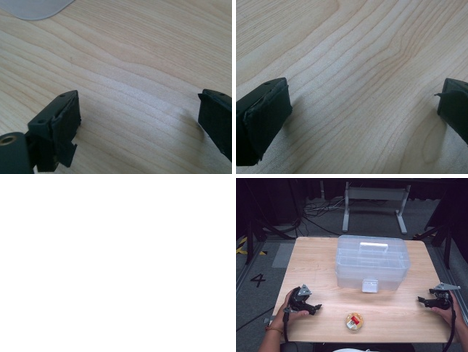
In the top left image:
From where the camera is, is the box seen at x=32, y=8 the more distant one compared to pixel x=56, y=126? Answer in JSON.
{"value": true}
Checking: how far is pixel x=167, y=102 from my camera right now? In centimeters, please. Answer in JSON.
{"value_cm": 10.8}
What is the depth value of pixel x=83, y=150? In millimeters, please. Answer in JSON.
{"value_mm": 96}
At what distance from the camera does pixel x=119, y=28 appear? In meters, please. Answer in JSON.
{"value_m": 0.144}
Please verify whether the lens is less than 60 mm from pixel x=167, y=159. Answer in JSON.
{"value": false}
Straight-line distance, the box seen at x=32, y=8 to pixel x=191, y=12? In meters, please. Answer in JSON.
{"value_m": 0.159}
